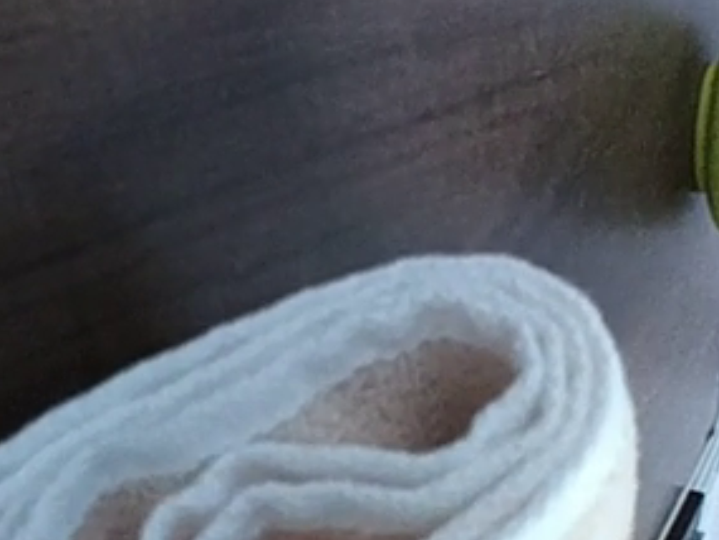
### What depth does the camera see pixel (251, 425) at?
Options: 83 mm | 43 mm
83 mm

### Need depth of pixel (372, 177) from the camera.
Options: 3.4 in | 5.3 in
5.3 in

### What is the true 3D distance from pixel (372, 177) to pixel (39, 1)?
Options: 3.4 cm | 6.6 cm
6.6 cm

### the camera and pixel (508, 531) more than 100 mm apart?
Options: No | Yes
No

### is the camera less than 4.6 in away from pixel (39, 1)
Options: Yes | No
Yes

